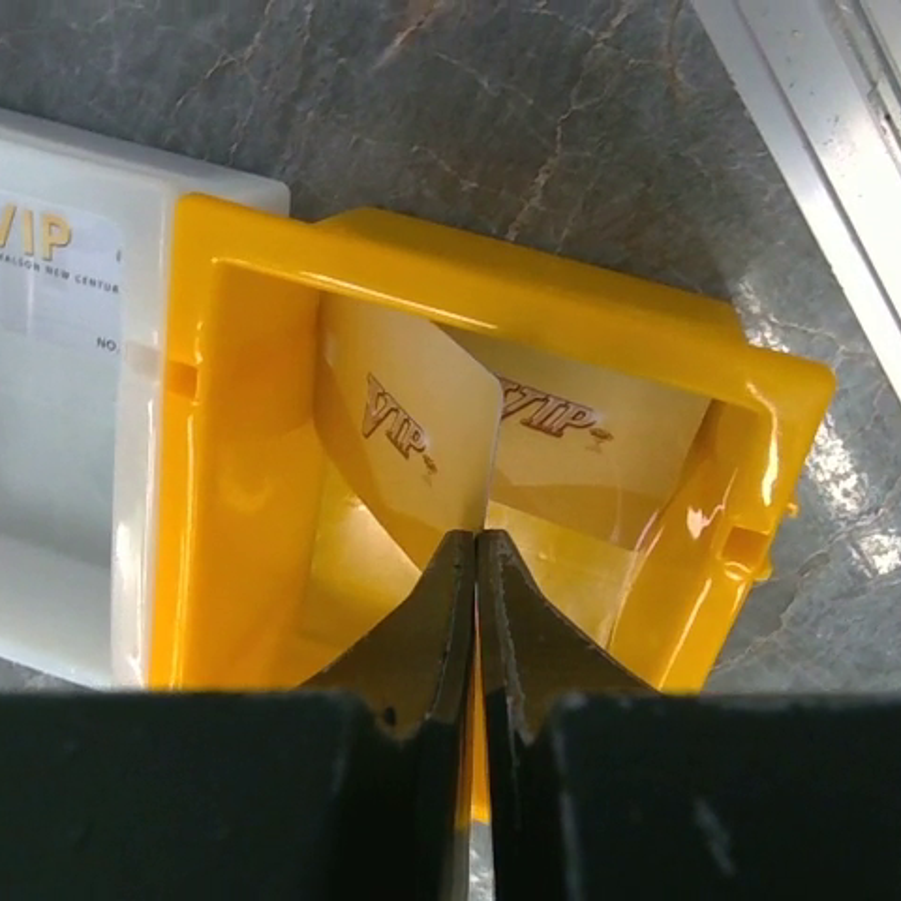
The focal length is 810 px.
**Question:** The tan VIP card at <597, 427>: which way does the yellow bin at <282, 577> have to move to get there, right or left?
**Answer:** right

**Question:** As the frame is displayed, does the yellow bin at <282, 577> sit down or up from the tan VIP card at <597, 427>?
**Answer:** down

